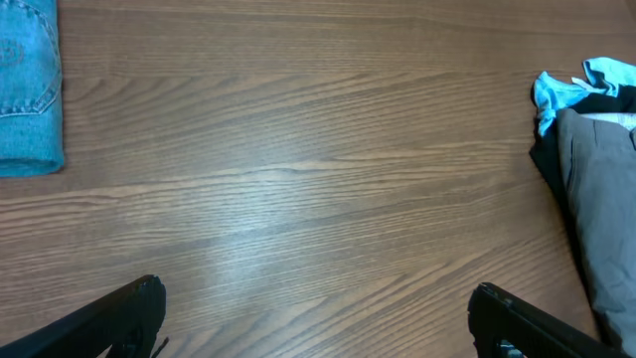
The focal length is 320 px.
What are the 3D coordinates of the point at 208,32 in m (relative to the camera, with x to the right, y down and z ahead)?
(-0.140, -0.186, 0.404)

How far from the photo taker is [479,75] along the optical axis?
1.790 ft

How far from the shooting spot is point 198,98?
1.244ft

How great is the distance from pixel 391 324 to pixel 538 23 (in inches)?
25.51

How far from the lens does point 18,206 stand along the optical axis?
11.80 inches

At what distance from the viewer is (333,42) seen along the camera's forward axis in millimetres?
463

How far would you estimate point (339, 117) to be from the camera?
43.6cm

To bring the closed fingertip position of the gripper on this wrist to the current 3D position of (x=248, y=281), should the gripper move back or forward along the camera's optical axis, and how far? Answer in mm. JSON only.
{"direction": "forward", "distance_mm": 255}

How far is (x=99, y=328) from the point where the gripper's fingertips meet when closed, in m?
0.053

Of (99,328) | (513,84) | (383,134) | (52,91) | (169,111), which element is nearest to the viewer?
(99,328)

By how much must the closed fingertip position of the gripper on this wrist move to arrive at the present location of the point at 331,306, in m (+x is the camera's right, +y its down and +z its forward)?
(0.015, 0.113, 0.277)

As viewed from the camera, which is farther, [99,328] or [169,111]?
[169,111]

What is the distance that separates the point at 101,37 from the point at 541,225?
2.161 ft

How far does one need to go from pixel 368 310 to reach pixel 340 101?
0.271 metres

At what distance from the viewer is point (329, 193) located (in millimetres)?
404

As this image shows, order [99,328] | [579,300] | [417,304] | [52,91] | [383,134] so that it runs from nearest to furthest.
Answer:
[99,328]
[52,91]
[417,304]
[383,134]
[579,300]

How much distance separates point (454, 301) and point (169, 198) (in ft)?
1.237

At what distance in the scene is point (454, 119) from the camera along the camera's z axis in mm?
503

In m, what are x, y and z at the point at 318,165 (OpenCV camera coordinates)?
(-0.001, -0.018, 0.409)

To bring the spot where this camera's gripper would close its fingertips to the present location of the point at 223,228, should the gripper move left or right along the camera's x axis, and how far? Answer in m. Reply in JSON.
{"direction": "left", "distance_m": 0.104}

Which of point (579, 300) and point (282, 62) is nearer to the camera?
point (282, 62)

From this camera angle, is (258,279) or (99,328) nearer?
(99,328)

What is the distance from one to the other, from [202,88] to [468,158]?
0.392m

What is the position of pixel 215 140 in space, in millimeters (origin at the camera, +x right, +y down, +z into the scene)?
(-120, -45, 374)

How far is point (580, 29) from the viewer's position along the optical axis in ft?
2.226

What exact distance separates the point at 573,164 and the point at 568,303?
0.218 m

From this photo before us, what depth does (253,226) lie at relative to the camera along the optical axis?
0.365 m
